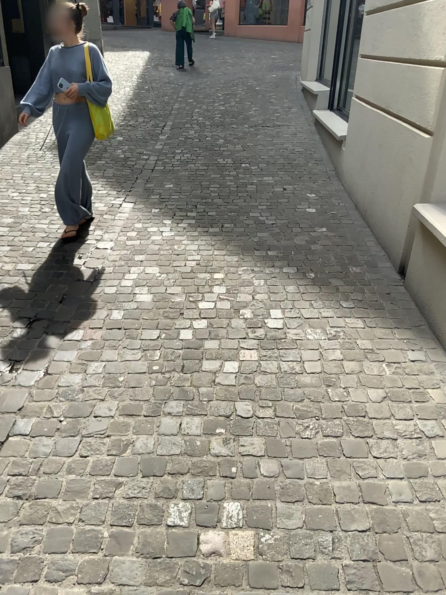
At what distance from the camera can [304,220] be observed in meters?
4.35

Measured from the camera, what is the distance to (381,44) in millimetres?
4105

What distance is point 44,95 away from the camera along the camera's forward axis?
370 centimetres

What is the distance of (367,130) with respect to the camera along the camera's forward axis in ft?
14.5

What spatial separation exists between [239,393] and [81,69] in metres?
2.74

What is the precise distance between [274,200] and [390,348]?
260 cm

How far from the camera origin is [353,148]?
4891 mm

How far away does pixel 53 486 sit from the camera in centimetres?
181

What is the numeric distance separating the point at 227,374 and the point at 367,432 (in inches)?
27.6

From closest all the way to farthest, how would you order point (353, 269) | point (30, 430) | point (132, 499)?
1. point (132, 499)
2. point (30, 430)
3. point (353, 269)

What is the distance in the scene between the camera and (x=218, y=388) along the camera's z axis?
232cm

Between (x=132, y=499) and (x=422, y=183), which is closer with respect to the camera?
(x=132, y=499)

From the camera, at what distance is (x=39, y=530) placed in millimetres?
1658

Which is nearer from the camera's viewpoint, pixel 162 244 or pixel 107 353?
pixel 107 353

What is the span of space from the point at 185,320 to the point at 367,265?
1.46 meters

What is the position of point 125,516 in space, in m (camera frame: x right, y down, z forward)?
(-0.33, 0.77, 1.71)

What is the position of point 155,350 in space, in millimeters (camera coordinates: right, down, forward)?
(-347, 313, 2592)

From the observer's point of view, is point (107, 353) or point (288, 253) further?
point (288, 253)

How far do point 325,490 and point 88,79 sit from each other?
328 centimetres

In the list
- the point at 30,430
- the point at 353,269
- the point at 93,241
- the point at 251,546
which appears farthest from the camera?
the point at 93,241

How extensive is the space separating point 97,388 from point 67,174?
207cm

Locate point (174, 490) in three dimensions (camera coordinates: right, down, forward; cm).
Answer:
(-17, 72, 180)

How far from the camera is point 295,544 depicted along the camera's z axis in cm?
161
